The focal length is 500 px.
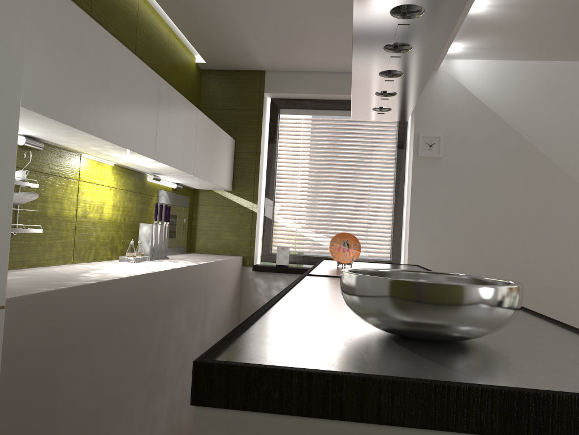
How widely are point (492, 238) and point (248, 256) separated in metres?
1.96

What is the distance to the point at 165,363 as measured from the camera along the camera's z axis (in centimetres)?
251

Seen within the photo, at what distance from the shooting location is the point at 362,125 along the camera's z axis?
4344 mm

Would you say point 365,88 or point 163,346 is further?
point 163,346

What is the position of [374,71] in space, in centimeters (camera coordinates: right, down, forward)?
(35, -60, 207)

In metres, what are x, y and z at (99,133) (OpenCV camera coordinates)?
(-0.75, -0.33, 1.99)

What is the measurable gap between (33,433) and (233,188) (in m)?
2.95

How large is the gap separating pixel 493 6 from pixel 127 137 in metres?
2.33

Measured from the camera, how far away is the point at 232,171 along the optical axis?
424 centimetres

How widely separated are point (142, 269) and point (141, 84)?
87cm

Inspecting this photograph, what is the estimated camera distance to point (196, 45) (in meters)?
3.77

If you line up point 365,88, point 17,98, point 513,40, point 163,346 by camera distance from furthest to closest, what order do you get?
1. point 513,40
2. point 163,346
3. point 365,88
4. point 17,98

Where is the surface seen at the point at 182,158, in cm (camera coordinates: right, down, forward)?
(-63, -35, 298)

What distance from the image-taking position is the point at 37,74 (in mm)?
1586

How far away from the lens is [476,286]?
750mm

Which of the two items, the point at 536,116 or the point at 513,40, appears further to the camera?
the point at 536,116

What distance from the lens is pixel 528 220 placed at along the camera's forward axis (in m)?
3.87

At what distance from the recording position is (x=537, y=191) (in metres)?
3.87

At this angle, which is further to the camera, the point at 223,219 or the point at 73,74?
the point at 223,219

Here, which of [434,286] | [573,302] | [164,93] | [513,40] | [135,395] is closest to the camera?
[434,286]

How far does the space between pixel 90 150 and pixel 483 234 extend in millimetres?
2928

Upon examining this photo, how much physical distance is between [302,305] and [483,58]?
3.44 m

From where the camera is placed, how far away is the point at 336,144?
437cm
